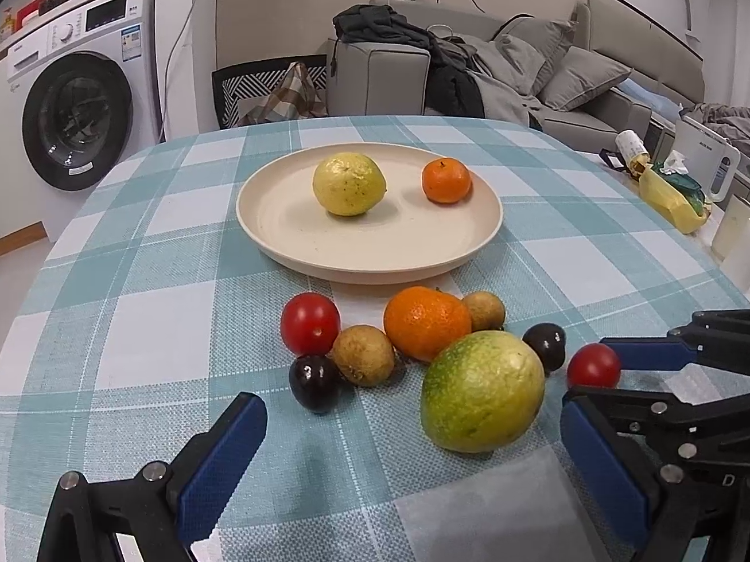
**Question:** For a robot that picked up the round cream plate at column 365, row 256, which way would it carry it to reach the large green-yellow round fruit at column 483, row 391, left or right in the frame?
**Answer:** Right.

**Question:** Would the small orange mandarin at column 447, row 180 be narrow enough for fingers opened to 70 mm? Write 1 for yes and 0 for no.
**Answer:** 1

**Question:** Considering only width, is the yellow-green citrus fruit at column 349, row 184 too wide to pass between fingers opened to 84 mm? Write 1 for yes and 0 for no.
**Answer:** 0

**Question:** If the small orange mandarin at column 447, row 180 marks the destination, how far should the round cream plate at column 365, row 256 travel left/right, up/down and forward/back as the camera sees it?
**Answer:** Right: 58 mm, up: 66 mm and forward: 41 mm.

